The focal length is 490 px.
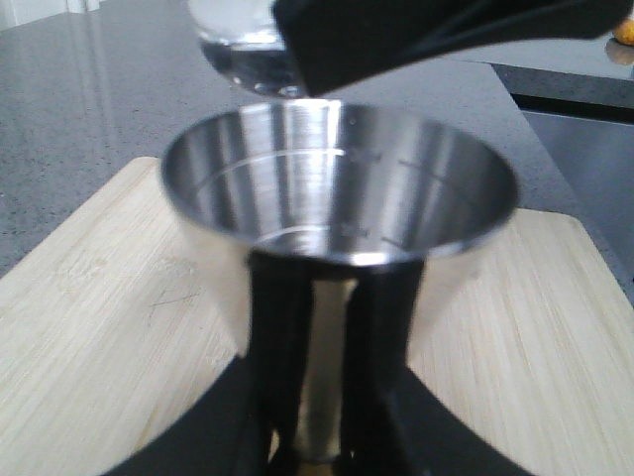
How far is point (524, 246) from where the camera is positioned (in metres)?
0.264

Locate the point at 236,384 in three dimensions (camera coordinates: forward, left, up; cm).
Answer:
(8.2, 1.4, -2.8)

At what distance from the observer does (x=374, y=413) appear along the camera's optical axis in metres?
0.075

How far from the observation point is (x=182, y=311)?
0.656ft

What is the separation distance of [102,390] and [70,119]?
29.9cm

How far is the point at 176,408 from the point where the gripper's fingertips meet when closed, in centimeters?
7.2

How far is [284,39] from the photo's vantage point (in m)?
0.084

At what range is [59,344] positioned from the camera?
0.181m

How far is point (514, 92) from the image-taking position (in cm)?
73.5

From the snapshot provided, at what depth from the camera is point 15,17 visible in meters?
0.635

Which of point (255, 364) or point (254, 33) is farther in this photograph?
point (254, 33)

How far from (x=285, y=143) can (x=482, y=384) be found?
141 mm

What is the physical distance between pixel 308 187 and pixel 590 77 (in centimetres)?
76.4

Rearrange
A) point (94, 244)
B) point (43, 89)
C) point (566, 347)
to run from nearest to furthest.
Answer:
1. point (566, 347)
2. point (94, 244)
3. point (43, 89)

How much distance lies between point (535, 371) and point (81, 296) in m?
0.184

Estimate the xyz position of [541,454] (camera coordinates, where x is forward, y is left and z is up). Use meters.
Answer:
(0.160, -0.073, -0.077)

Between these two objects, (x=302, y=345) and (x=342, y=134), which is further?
(x=342, y=134)

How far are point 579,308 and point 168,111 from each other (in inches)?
13.89

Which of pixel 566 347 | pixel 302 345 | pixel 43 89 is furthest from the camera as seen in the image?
pixel 43 89

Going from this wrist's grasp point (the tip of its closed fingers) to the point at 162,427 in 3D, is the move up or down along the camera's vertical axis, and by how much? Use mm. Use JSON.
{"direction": "down", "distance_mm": 33}

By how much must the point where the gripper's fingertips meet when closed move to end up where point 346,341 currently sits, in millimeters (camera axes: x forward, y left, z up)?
(-63, -4, 19)

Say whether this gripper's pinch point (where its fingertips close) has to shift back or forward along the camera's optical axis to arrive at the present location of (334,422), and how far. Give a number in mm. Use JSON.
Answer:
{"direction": "back", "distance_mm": 45}

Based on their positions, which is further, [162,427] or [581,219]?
[581,219]

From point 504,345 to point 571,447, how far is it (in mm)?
45

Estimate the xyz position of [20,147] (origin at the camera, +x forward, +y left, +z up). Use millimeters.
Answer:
(350, 211, 50)

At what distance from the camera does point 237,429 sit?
0.069 m

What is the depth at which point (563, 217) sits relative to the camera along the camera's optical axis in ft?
0.972
